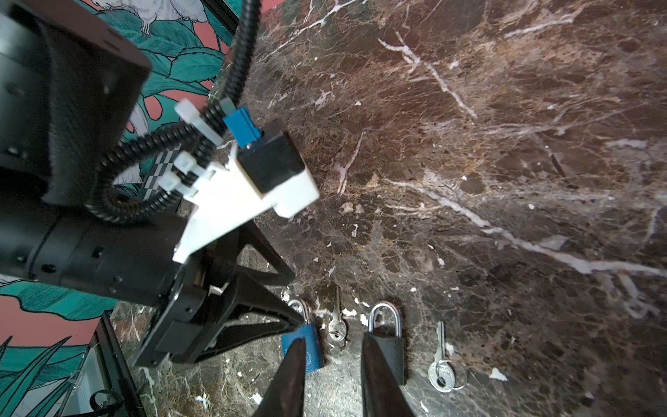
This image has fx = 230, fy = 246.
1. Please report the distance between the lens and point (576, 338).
About 12.9 cm from the camera.
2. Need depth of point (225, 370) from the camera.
It's 26.7 cm away.
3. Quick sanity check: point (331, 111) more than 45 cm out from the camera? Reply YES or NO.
NO.
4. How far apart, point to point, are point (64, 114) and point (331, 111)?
My estimate is 24.8 cm.
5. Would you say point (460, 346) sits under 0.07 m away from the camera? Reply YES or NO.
NO.
